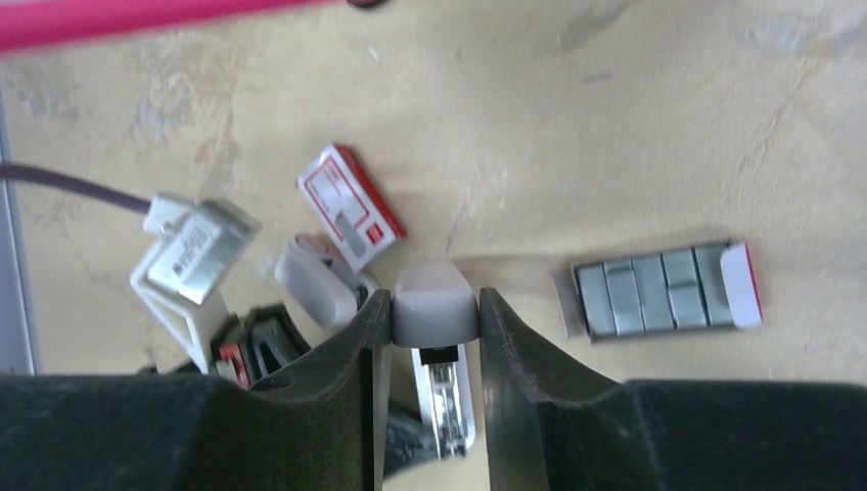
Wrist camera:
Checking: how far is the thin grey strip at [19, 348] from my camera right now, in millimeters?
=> 483
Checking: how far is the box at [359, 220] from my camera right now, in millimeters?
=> 255
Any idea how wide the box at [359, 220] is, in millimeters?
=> 39
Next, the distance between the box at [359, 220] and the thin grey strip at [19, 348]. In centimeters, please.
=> 49.2
